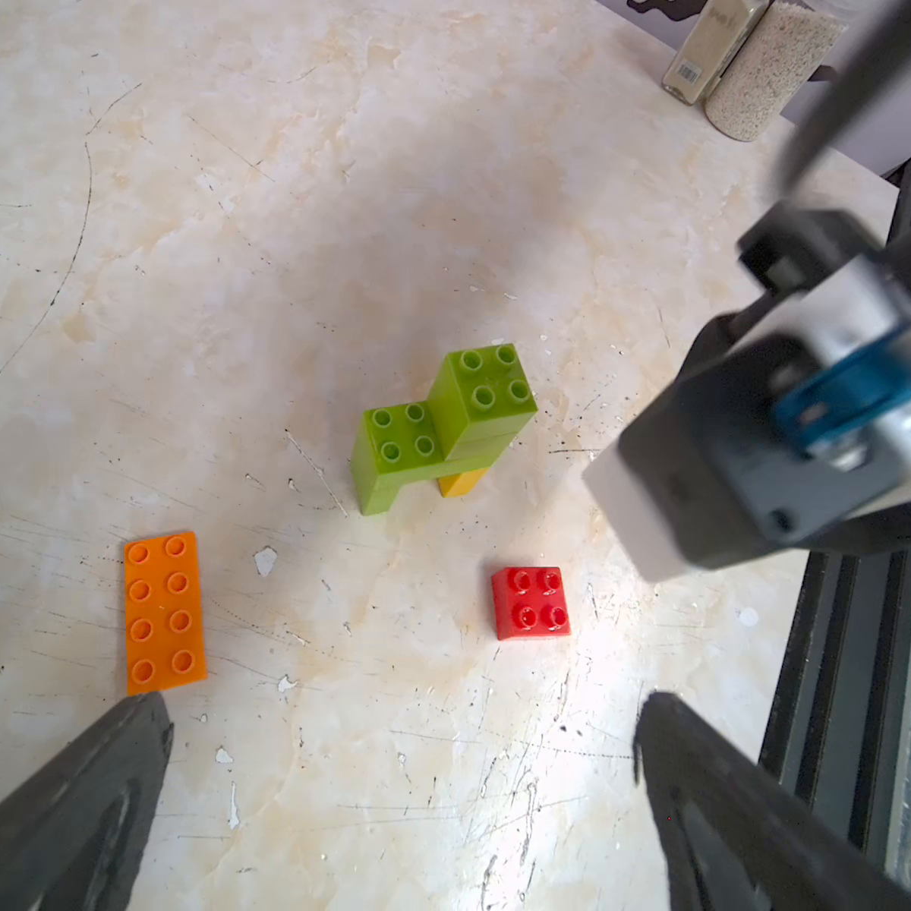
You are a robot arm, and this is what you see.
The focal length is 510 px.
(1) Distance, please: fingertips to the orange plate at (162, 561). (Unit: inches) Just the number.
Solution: 7.2
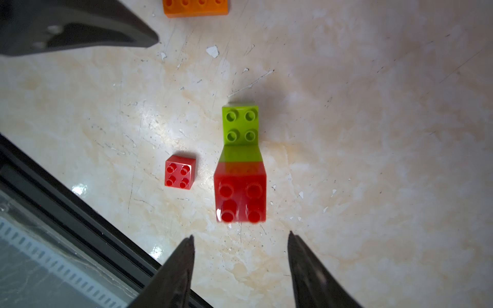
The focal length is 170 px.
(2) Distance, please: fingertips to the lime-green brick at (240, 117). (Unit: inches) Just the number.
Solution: 3.7
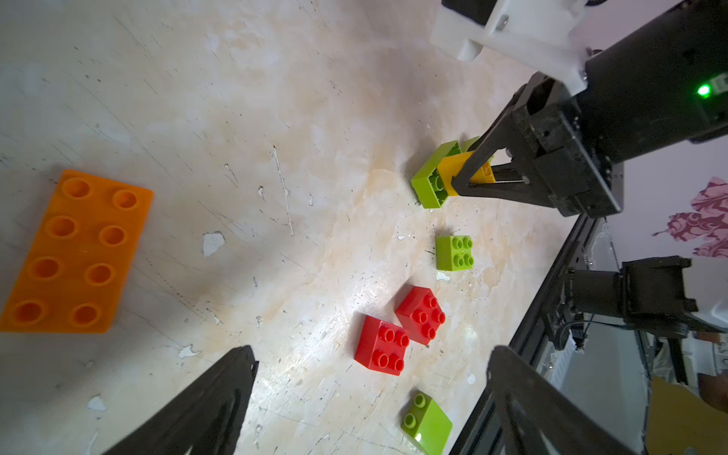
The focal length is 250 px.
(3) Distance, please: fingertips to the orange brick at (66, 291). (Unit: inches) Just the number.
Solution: 5.0
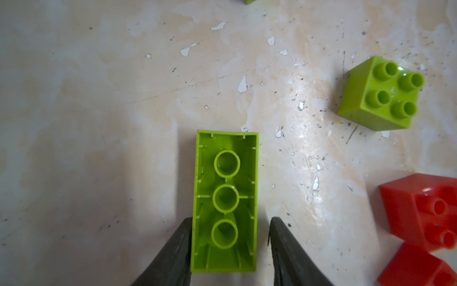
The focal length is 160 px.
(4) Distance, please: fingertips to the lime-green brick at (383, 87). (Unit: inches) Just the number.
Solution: 4.7
